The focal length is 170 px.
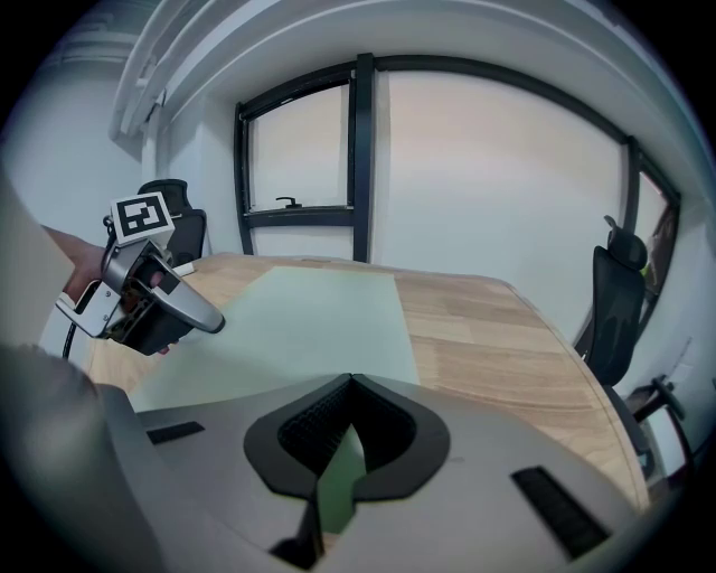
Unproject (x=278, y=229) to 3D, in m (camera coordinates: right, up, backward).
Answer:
(-0.471, 0.361, -0.912)

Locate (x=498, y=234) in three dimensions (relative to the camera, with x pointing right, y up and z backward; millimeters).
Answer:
(641, 261, -625)

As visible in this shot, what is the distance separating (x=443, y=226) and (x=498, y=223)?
259 millimetres

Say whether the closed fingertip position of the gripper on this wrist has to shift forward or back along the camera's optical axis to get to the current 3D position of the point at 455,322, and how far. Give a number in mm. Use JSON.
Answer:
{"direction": "forward", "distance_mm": 168}

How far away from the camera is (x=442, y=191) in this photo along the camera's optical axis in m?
0.633

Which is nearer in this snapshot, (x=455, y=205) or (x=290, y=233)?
(x=455, y=205)

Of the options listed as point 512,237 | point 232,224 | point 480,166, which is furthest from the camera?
point 232,224

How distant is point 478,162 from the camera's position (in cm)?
52.7

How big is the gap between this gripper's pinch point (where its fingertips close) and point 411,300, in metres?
0.266

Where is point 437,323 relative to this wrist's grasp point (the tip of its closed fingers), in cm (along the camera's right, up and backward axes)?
(14.4, -0.3, -16.7)

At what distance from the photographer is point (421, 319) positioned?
28.6 centimetres

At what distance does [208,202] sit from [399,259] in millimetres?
1091

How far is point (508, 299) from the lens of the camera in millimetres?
344

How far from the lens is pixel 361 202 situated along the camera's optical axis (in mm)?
690

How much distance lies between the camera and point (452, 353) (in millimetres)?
216

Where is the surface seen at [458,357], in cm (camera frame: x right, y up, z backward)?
(13.9, -9.2, -20.7)

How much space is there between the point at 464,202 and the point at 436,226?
0.167 meters

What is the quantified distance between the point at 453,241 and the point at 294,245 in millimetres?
838

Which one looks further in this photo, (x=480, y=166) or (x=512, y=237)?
(x=512, y=237)

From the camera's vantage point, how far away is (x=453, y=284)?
0.414m

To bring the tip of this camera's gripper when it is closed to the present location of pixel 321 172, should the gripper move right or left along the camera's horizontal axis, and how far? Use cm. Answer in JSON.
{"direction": "left", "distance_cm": 17.4}

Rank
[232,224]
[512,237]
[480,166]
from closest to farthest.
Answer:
[480,166] → [512,237] → [232,224]

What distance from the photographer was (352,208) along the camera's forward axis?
2.381ft

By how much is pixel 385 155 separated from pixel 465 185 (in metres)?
0.376

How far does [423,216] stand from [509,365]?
690 mm

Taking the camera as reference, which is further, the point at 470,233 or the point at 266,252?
the point at 266,252

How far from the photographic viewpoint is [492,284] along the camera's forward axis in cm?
41.9
